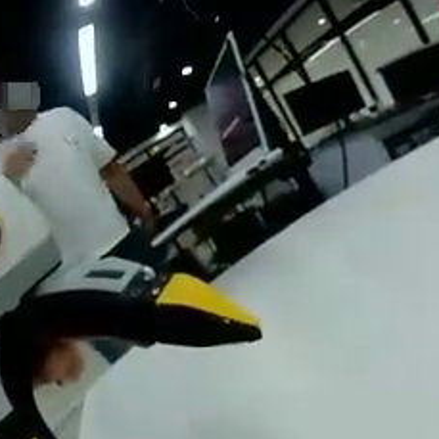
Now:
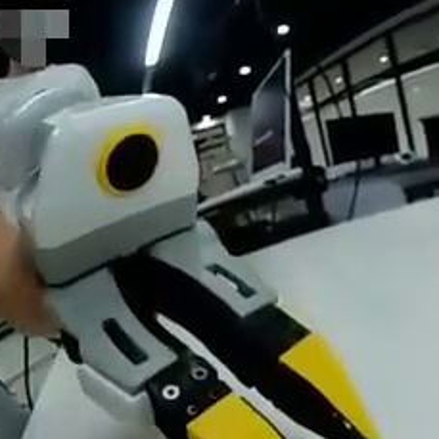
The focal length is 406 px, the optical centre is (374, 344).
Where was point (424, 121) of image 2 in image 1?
[382, 71]
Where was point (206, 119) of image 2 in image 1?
[163, 128]
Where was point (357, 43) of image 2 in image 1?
[291, 12]
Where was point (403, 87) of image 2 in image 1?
[350, 42]
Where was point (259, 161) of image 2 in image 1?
[233, 153]
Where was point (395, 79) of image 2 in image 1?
[340, 37]
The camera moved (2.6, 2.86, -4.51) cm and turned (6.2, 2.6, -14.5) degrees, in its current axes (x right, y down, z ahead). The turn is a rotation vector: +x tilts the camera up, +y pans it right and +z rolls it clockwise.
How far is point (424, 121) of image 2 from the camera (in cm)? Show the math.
Match in image 1: (382, 71)
Lens distortion: too large to triangulate
Depth by eye ≈ 298.5 cm
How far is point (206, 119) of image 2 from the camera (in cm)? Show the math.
Match in image 1: (163, 128)
Lens distortion: too large to triangulate
Depth by eye ≈ 394.4 cm
